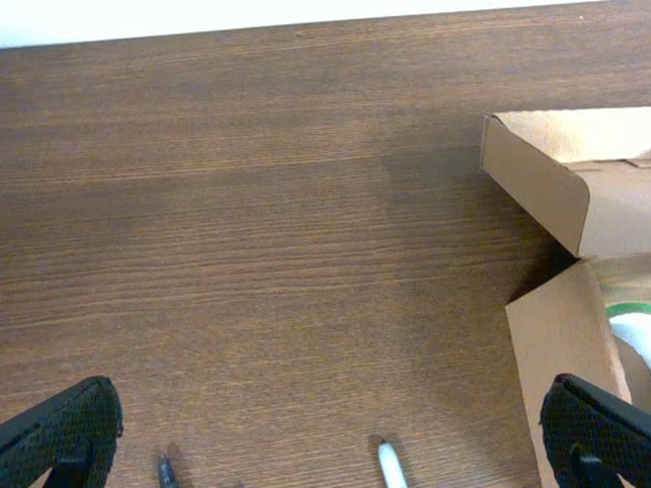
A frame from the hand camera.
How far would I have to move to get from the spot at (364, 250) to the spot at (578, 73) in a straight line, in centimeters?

~25.6 centimeters

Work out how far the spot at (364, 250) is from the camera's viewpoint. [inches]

~12.6 inches

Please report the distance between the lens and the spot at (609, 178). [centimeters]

~29.6 centimeters

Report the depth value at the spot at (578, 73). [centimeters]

~37.9 centimeters

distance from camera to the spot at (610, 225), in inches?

~9.3 inches

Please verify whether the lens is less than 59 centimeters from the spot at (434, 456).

yep

